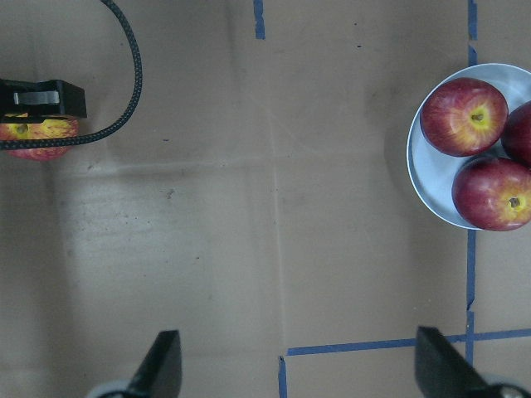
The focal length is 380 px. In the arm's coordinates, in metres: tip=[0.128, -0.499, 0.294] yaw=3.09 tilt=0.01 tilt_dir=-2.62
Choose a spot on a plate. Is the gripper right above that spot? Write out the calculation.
Plate: at (432, 169)
Going straight down, the gripper lands at: (275, 227)
Error right in the picture ≈ 0.182 m
Error up in the picture ≈ 0.064 m
Picture right, in the arm's axes = (cos(yaw), sin(yaw)) = (cos(3.09), sin(3.09)) = (-0.999, 0.052)
Picture up, in the arm's axes = (-sin(yaw), cos(yaw)) = (-0.052, -0.999)
Move = error right × picture right + error up × picture up = 0.182 × (-0.999, 0.052) + 0.064 × (-0.052, -0.999) = (-0.185, -0.054) m
Goal = tip + move = (0.128, -0.499) + (-0.185, -0.054) = (-0.057, -0.553) m
Distance to move = √((-0.185)² + (-0.054)²) = 0.193 m
Lined up (within 0.02 m)? 0.193 ≥ 0.02, so no
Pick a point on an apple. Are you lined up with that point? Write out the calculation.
Apple: at (463, 115)
Going straight down, the gripper lands at: (275, 227)
Error right in the picture ≈ 0.181 m
Error up in the picture ≈ 0.117 m
Picture right, in the arm's axes = (cos(yaw), sin(yaw)) = (cos(3.09), sin(3.09)) = (-0.999, 0.052)
Picture up, in the arm's axes = (-sin(yaw), cos(yaw)) = (-0.052, -0.999)
Move = error right × picture right + error up × picture up = 0.181 × (-0.999, 0.052) + 0.117 × (-0.052, -0.999) = (-0.187, -0.107) m
Goal = tip + move = (0.128, -0.499) + (-0.187, -0.107) = (-0.059, -0.606) m
Distance to move = √((-0.187)² + (-0.107)²) = 0.215 m
Lined up (within 0.02 m)? 0.215 ≥ 0.02, so no
